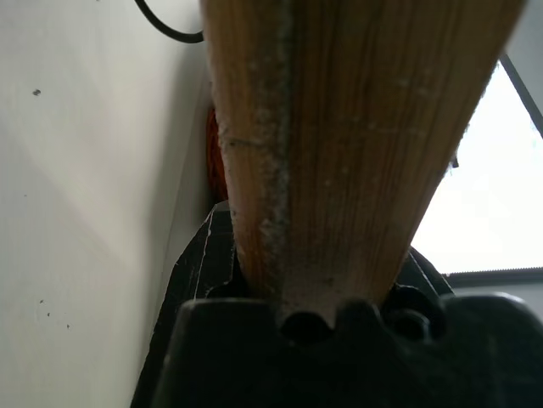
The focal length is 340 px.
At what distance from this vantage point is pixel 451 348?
5.2cm

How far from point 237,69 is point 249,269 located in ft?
0.12

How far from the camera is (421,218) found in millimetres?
62

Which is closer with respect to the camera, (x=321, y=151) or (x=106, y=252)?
(x=321, y=151)

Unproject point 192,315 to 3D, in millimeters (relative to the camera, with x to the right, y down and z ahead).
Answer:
(-13, 20, 60)

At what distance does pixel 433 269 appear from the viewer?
74 mm

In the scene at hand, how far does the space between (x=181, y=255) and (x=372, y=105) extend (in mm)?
49

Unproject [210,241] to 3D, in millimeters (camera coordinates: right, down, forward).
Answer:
(-12, 8, 74)

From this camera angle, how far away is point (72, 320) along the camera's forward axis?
183 millimetres

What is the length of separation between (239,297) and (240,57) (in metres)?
0.04

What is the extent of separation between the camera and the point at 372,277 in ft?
0.21

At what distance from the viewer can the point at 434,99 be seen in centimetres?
4.8

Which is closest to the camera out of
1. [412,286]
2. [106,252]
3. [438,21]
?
[438,21]

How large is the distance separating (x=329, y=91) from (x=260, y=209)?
2.4 cm

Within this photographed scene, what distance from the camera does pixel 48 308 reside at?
0.544ft

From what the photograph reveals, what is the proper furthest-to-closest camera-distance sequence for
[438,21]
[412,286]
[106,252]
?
1. [106,252]
2. [412,286]
3. [438,21]

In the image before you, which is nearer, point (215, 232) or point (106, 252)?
point (215, 232)

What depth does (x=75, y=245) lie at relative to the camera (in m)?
0.19

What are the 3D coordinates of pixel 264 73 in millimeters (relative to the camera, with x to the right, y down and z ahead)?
(0, -17, 45)

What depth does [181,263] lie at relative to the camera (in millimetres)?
70

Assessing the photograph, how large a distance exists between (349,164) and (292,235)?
0.057 ft
